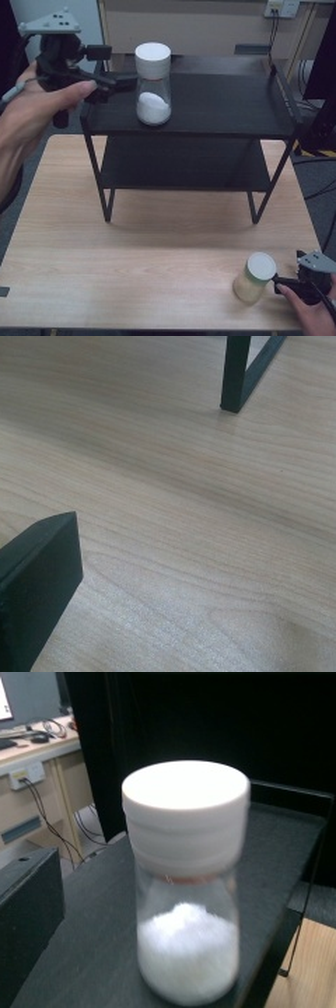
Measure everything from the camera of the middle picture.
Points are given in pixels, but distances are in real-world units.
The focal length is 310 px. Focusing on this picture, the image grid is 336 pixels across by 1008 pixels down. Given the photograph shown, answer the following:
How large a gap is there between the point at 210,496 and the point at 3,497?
9.3 cm

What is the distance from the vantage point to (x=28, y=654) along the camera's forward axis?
0.06m

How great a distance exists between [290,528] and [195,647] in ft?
0.21

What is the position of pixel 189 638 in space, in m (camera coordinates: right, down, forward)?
(0.007, 0.045, 0.100)

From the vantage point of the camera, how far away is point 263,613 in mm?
105

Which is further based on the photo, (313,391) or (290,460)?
(313,391)

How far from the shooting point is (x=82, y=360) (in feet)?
0.73

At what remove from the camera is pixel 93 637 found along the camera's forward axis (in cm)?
10.1

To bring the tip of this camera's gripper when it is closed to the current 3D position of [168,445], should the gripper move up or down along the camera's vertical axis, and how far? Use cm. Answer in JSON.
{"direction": "up", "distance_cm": 3.7}

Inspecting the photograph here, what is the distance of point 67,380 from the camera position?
0.20 metres

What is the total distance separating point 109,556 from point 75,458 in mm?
61

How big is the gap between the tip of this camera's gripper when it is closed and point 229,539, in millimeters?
18

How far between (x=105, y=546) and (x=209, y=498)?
0.164 ft

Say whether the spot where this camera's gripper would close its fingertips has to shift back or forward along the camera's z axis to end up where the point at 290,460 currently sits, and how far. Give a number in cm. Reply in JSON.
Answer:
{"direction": "forward", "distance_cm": 4.3}

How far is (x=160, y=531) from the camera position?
128mm

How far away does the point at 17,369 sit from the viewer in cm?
21.3

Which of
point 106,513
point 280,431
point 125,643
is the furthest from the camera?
point 280,431

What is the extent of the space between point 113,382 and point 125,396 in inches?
0.73

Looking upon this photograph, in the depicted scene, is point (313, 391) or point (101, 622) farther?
point (313, 391)

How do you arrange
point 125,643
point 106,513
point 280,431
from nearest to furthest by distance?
point 125,643
point 106,513
point 280,431

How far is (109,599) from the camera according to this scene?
0.359 feet

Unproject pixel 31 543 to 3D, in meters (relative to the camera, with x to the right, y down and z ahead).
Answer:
(-0.029, 0.009, 0.067)

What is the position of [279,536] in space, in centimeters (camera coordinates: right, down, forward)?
(4.7, 1.4, 12.5)

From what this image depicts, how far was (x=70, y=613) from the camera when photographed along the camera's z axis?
10.6 centimetres

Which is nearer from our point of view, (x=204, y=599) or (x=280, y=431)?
(x=204, y=599)

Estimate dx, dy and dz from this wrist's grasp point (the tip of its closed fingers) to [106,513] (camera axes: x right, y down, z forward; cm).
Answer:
(-4.2, -0.3, 2.2)

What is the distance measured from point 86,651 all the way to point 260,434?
13.5cm
